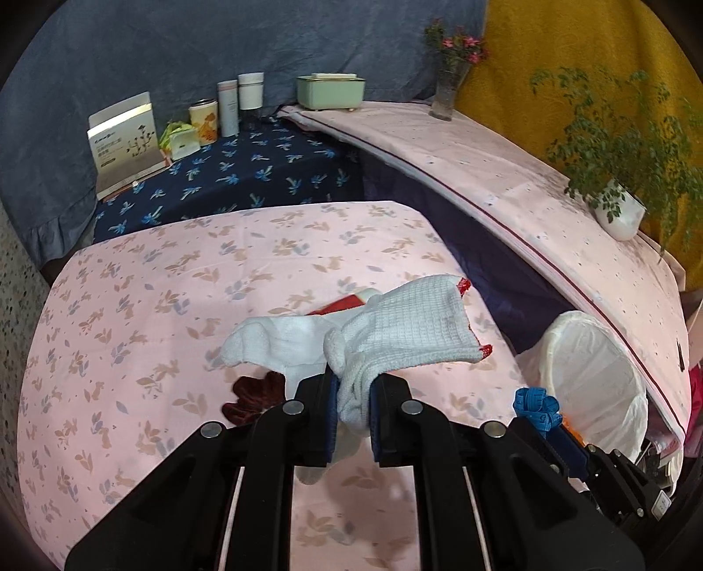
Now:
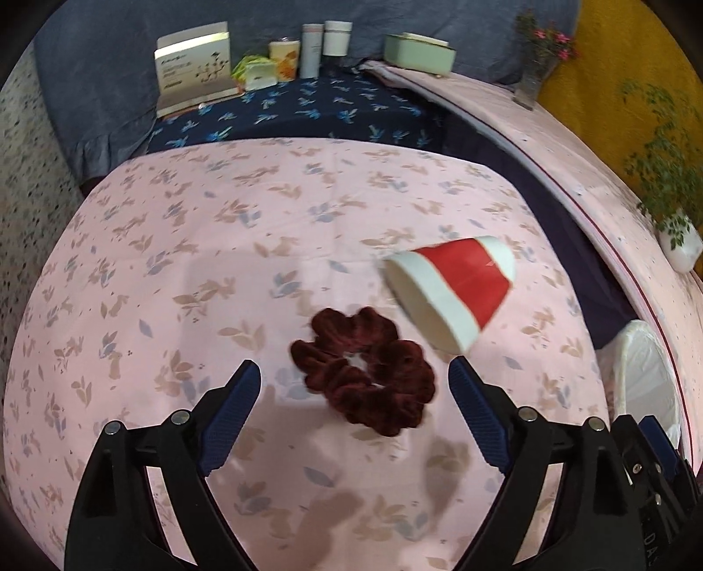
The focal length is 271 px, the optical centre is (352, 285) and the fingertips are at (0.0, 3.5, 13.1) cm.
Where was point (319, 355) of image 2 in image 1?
[239, 413]
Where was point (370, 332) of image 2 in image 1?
[274, 391]
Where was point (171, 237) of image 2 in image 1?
[125, 330]
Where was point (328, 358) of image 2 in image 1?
[246, 413]
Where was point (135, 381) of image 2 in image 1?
[122, 447]
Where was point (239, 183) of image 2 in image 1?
[170, 273]
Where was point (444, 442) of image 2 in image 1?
[357, 467]
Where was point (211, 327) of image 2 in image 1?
[167, 400]
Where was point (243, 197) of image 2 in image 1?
[174, 287]
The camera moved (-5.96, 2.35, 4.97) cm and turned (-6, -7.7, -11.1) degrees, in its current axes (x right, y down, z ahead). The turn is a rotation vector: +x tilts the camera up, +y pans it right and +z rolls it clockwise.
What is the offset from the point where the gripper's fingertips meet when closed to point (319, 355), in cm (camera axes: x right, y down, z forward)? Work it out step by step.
Match in image 1: (239, 413)
Lens distortion: too large to triangulate
Estimated depth ≈ 15.4 cm
Right of the camera ≈ -2.0 cm
Down from the camera ≈ 4.1 cm
Offset = (right, down, depth) - fingertips = (-2.0, 4.1, 15.4) - (0.0, 3.5, 13.1) = (-2.0, 0.6, 2.3) cm
Between the fingers? no
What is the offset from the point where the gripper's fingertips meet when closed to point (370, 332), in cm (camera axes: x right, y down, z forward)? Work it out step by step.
Match in image 1: (274, 391)
Lens distortion: too large to triangulate
Estimated depth ≈ 16.7 cm
Right of the camera = (x - centre x) * depth / focal length = (370 - 352) * 16.7 / 271 = 1.1 cm
Down from the camera = (y - centre y) * depth / focal length = (332 - 285) * 16.7 / 271 = 2.9 cm
Offset = (right, down, depth) - fingertips = (1.1, 2.9, 16.7) - (0.0, 3.5, 13.1) = (1.1, -0.6, 3.6) cm
Between the fingers? no
